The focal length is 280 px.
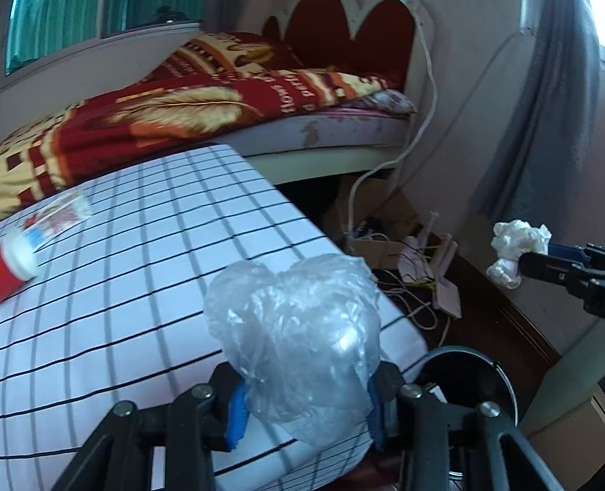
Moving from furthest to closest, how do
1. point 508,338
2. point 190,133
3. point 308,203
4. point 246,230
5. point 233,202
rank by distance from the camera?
point 308,203 > point 508,338 > point 190,133 > point 233,202 > point 246,230

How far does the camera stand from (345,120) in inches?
28.80

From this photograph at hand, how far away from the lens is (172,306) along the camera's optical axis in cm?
19.7

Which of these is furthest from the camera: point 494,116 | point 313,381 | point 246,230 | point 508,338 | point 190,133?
point 508,338

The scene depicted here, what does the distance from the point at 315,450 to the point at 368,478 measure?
45.3 centimetres

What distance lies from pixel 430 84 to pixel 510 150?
0.444 m

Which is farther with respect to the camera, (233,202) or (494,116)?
(494,116)

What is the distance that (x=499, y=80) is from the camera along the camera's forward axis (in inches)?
22.33

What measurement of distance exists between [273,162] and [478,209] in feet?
1.902

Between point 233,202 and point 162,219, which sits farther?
point 233,202

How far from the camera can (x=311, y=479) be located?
10.09 inches

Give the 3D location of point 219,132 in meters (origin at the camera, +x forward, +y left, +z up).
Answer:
(0.544, 0.181, 0.251)

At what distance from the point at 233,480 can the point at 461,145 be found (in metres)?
1.017

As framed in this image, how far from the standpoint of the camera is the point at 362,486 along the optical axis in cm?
38.3

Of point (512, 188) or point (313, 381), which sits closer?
point (313, 381)

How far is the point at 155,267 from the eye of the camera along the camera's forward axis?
0.755 ft

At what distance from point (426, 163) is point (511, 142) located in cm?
43.7

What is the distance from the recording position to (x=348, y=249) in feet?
2.742

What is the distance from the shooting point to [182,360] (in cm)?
16.2

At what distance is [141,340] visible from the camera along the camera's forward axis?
0.555ft

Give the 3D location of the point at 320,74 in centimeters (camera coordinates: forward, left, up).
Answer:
(68.8, -5.2, 50.6)

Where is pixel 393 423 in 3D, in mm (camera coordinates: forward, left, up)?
(63, -26, -51)

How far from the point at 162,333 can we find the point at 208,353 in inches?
1.67
